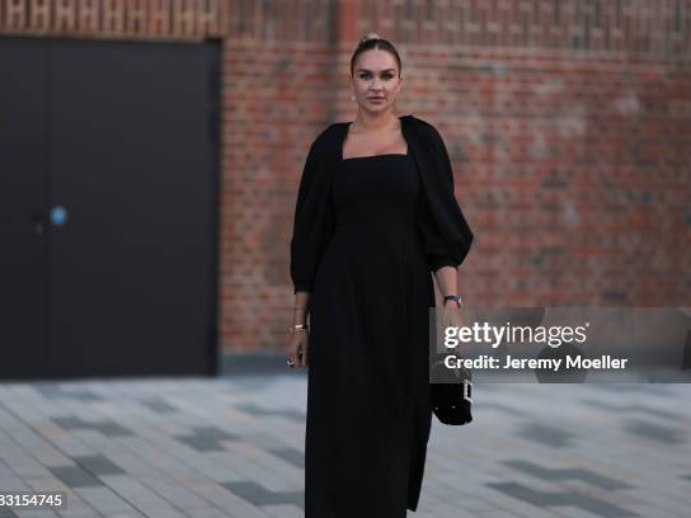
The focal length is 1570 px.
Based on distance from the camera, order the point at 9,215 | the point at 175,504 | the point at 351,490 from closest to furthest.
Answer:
the point at 351,490 → the point at 175,504 → the point at 9,215

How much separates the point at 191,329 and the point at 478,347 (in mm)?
2489

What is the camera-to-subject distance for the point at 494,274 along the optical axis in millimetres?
13224

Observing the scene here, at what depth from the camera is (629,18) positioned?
44.4ft

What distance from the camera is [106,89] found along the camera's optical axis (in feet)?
40.8

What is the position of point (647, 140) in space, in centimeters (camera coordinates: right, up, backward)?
(262, 103, -1359)

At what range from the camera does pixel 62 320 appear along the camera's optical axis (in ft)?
40.6

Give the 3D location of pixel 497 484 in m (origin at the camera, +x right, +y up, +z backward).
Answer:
(0.80, -1.19, -8.26)

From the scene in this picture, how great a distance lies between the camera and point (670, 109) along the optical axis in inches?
538

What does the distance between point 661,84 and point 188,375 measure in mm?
4804

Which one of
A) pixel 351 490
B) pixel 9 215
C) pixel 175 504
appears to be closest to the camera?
pixel 351 490

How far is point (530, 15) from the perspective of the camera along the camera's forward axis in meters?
13.3

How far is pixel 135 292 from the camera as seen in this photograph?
12555mm

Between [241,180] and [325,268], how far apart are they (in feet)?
23.1

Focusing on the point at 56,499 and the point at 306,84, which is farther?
the point at 306,84

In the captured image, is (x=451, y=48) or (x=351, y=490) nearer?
(x=351, y=490)

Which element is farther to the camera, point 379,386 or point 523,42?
point 523,42

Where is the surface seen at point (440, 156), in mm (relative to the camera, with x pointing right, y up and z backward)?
(352, 380, -5829)

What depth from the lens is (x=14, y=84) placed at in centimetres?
1225

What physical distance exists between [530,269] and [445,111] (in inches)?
60.7

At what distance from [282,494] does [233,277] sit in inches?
201

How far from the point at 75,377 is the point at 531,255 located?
12.9 feet

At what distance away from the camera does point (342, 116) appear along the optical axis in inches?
507
